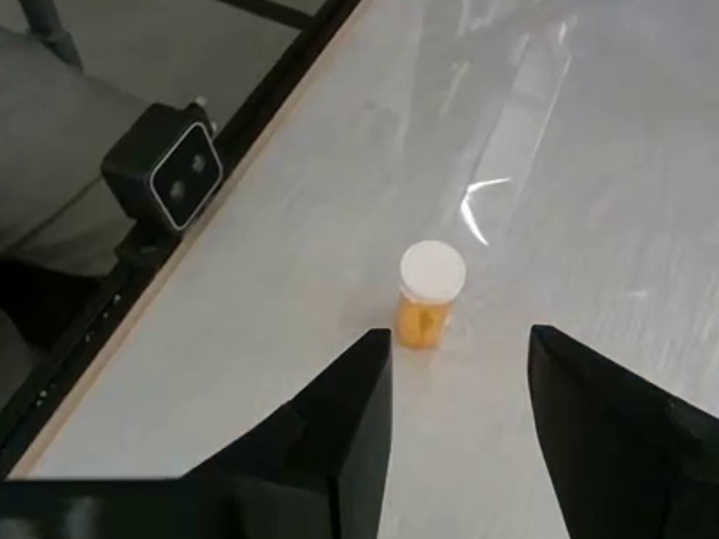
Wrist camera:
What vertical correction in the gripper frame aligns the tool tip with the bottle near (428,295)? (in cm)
3.4 down
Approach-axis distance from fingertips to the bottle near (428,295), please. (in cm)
10.4
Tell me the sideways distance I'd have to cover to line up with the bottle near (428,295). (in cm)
0.7 left
